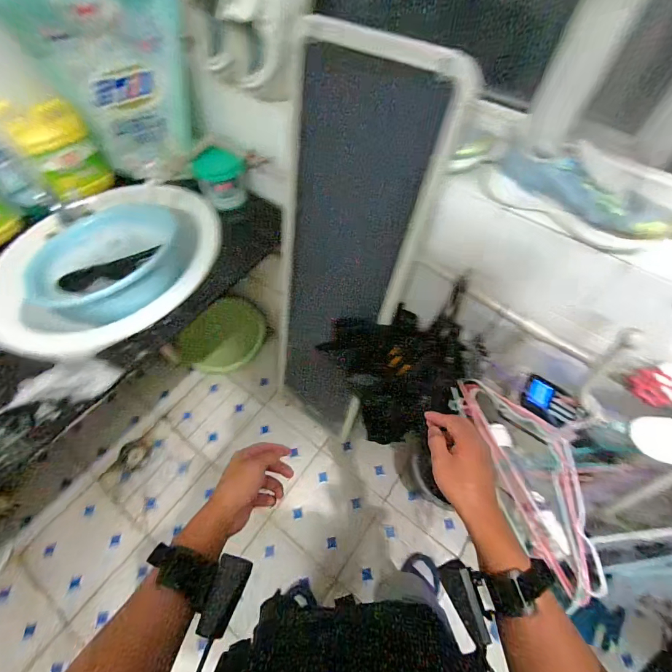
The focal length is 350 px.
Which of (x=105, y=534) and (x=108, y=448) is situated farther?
(x=108, y=448)

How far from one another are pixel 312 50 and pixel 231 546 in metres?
1.390

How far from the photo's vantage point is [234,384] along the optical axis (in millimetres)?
1488

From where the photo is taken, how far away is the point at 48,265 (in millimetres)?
780

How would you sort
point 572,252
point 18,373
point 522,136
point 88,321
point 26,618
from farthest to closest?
point 26,618
point 88,321
point 18,373
point 572,252
point 522,136

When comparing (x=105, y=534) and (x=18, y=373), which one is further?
(x=105, y=534)

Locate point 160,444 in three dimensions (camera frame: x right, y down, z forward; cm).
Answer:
(-69.6, 42.7, 139.7)

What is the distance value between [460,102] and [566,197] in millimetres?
215

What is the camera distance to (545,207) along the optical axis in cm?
57.7

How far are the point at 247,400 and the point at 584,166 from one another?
1.289 meters

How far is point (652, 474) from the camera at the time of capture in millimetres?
649

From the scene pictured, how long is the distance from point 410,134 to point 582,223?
1.018 ft

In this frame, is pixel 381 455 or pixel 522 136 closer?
pixel 522 136

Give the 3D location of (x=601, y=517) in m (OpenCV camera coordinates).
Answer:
(0.541, 0.370, 0.748)

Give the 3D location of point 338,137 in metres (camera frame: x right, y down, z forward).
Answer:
(0.003, -0.386, 0.678)

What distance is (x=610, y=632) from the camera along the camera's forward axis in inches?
44.37

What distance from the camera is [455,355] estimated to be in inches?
32.98

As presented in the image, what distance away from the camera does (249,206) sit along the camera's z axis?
1.100 metres

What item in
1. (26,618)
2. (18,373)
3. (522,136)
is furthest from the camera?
(26,618)

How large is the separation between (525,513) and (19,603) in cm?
150.6

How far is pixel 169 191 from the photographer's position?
0.860 meters

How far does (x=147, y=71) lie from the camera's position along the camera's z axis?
76.5cm

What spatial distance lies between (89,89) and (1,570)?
145.1 centimetres
